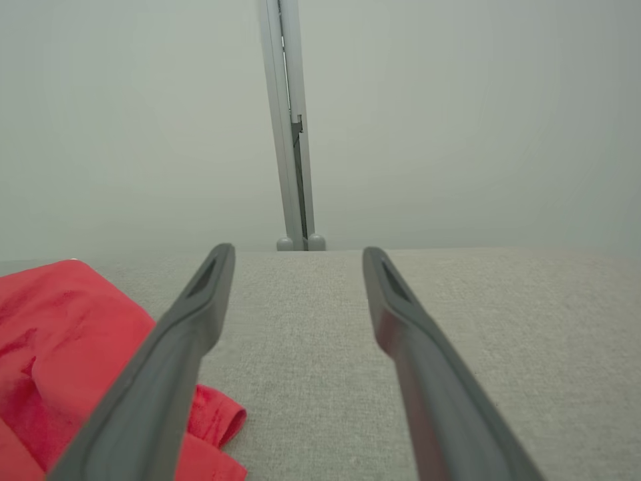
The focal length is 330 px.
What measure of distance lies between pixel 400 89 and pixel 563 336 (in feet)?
1.556

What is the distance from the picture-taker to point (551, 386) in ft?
0.753

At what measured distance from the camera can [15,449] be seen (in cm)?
17.1

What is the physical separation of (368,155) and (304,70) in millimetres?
199

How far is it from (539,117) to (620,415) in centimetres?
54.1

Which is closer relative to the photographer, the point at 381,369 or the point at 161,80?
the point at 381,369

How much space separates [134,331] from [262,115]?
478mm

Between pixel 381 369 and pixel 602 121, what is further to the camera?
pixel 602 121

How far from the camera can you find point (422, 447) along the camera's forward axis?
65 mm

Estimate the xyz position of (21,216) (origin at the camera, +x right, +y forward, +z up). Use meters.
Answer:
(-0.775, 0.779, 0.063)

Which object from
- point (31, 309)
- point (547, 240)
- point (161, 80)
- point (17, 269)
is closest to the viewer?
point (31, 309)

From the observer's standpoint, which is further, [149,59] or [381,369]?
[149,59]

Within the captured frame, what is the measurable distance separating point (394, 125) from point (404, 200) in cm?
15.1

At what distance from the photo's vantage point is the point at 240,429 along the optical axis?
8.13 inches

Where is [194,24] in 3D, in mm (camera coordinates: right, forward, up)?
(-223, 554, 384)

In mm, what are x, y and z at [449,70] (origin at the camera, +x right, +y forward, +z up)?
(222, 566, 293)

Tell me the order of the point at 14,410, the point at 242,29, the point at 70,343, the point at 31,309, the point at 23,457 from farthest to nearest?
the point at 242,29 > the point at 31,309 > the point at 70,343 > the point at 14,410 > the point at 23,457

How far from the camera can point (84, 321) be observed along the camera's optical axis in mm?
263

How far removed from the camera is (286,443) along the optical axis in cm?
19.9

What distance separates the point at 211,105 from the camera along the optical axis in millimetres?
616

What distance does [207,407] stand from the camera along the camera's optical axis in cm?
20.7

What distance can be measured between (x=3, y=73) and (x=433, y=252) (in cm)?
91.1

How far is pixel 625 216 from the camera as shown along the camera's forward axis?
2.146 ft
